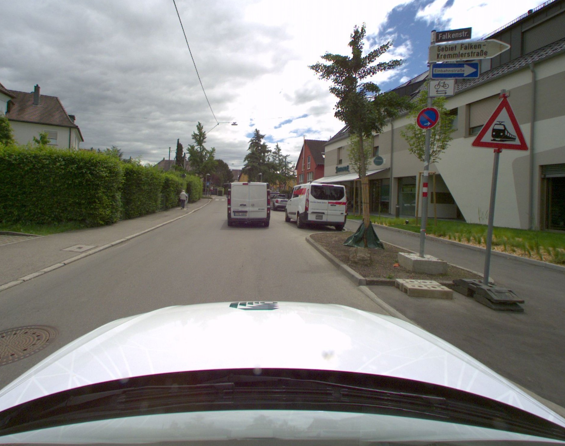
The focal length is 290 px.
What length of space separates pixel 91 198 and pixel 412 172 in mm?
18633

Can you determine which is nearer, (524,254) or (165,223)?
(524,254)

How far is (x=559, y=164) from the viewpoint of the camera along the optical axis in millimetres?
12527

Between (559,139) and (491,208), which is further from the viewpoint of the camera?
(491,208)

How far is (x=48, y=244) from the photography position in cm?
693

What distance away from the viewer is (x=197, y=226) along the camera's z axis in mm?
12494

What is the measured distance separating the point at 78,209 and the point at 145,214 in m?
6.42

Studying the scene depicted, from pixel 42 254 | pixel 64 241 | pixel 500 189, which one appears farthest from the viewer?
pixel 500 189

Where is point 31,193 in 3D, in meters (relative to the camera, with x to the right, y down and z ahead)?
(-8.27, -0.92, 8.69)

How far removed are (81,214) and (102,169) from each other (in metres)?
1.77

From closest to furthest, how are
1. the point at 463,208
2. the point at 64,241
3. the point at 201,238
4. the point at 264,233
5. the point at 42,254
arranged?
the point at 42,254
the point at 64,241
the point at 201,238
the point at 264,233
the point at 463,208

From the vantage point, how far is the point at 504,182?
1449cm

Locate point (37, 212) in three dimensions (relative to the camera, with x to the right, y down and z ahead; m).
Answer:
(-8.17, -0.31, 8.88)

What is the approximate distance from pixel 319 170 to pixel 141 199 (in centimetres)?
3229

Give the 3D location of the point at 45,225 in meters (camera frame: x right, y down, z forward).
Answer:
(-8.01, 0.11, 9.11)

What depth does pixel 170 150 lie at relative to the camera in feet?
157

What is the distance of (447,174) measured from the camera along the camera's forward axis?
688 inches

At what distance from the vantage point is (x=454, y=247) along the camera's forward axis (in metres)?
9.23

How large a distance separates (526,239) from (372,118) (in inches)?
202

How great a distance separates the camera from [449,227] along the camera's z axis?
481 inches

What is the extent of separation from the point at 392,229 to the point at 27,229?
13.4 meters

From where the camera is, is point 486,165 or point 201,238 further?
point 486,165

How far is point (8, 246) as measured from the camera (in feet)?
20.9
